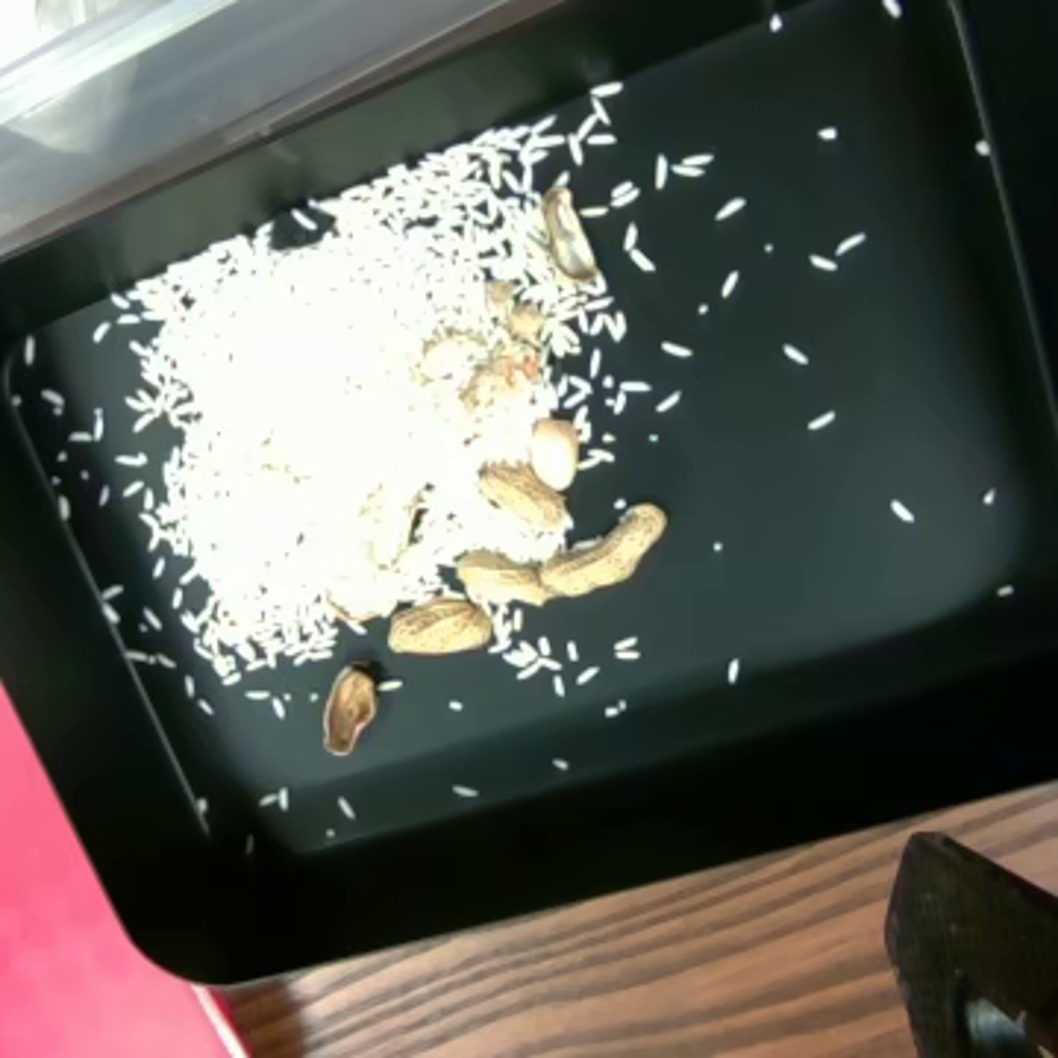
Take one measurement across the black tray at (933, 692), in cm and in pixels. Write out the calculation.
Physical size ≈ 19.0 cm
Edge pixels: (463, 54), (673, 871)
Size in the image = sqrt((673 - 463)^2 + (871 - 54)^2) = 844 px
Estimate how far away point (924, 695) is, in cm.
24.1
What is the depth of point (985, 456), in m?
0.227
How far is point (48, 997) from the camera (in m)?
0.300
